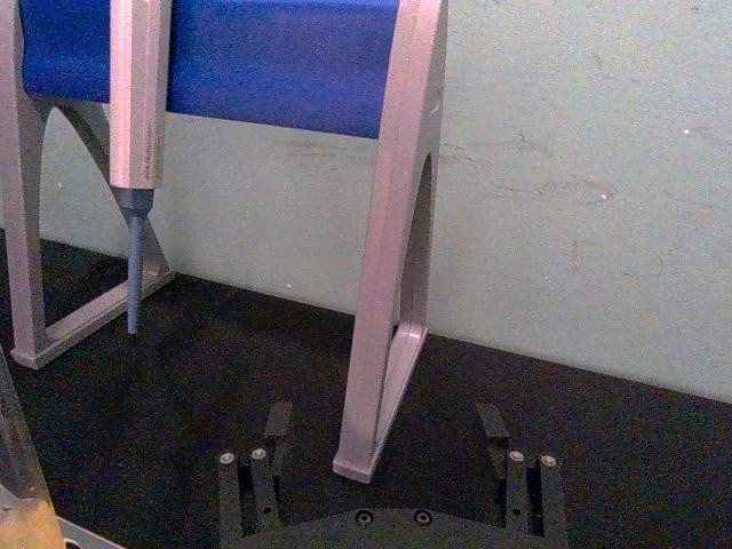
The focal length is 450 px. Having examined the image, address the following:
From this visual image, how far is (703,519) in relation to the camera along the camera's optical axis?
27.6 cm

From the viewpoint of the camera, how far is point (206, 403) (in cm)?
33.8

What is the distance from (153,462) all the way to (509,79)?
1.171 ft

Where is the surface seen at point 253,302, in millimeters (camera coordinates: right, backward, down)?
(-112, -458, 28)

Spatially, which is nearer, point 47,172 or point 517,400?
point 517,400

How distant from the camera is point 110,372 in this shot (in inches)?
14.18

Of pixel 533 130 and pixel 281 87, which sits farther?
pixel 533 130

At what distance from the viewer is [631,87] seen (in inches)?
11.75

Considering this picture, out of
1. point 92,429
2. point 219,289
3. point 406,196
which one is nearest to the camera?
point 406,196

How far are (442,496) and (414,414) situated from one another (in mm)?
67

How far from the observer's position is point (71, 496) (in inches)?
10.59

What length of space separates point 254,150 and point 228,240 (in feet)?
0.34

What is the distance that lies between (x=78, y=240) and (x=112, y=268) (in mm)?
81

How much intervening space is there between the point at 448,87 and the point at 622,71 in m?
0.12

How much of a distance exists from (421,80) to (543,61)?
5.52 inches

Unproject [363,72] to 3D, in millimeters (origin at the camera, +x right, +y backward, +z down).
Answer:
(0, -230, -104)

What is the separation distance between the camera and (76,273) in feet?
1.59

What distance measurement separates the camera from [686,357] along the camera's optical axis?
367 millimetres

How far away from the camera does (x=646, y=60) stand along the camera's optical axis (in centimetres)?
28.9

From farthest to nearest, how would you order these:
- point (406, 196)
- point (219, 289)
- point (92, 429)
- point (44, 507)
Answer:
point (219, 289), point (92, 429), point (406, 196), point (44, 507)

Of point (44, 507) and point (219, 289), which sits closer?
point (44, 507)

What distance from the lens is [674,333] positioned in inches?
14.23

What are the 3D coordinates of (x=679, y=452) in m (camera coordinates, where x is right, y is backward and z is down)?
(0.226, -0.319, 0.127)
